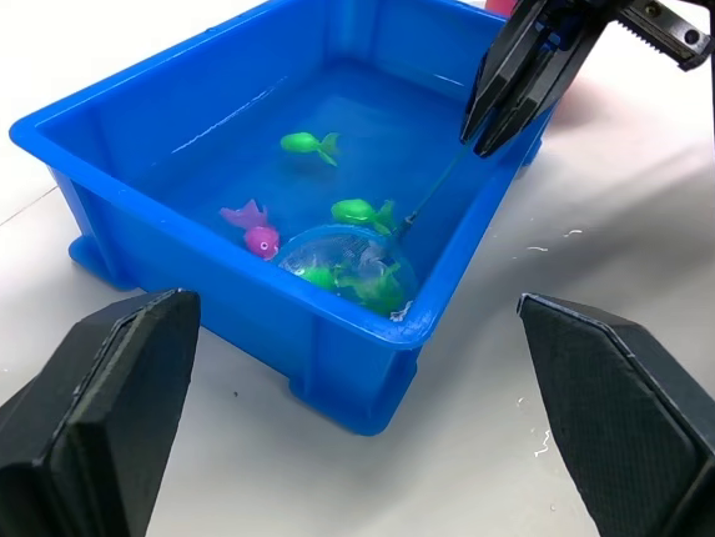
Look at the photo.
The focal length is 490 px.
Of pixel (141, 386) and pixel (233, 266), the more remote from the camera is pixel (233, 266).
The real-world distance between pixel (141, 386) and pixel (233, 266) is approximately 11 cm.
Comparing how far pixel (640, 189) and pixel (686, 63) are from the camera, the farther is pixel (640, 189).
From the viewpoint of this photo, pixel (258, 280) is 17 cm away.
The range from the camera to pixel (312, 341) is 19 cm.
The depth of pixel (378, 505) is 21 cm.
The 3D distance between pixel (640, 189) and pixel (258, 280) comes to 35 cm.
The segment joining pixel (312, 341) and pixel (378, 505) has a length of 8 cm.
